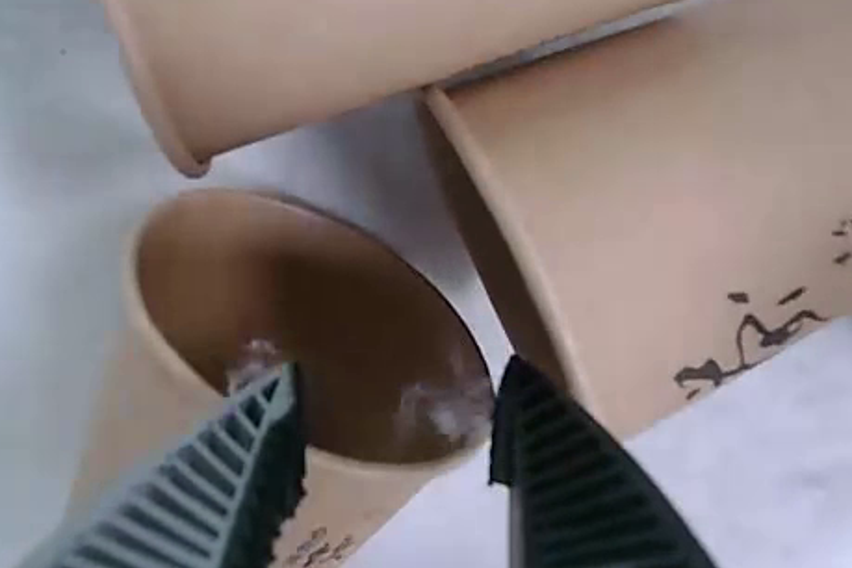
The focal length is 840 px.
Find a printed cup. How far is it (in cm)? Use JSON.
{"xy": [689, 223], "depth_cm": 12.2}
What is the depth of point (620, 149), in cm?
12.4
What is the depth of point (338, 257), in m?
0.176
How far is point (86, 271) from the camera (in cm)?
18.8
